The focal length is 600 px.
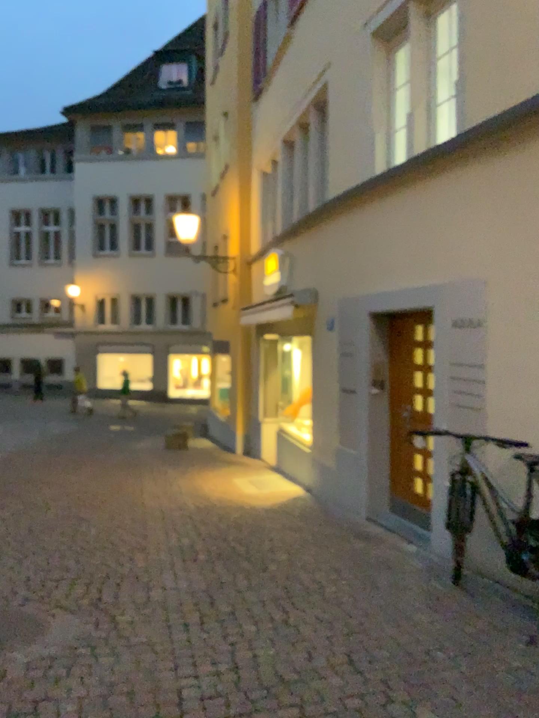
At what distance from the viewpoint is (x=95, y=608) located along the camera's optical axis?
12.1ft

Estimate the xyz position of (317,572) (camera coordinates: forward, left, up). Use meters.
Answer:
(4.42, -0.36, -1.62)

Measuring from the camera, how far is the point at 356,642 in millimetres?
3262

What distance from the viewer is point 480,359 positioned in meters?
4.44

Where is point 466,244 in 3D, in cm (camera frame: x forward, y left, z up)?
(453, -149, 81)

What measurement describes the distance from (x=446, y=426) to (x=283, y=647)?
2268mm

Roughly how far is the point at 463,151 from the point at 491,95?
45cm

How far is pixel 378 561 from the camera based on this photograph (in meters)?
4.66

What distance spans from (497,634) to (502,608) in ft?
1.23

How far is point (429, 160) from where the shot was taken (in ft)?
16.3

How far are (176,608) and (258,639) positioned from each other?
67cm

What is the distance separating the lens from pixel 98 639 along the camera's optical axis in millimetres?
3277

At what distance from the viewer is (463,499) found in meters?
4.09

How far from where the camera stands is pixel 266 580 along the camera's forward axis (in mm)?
4262

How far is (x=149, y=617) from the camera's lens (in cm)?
362

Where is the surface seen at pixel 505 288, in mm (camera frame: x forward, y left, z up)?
(4145, -1629, 428)
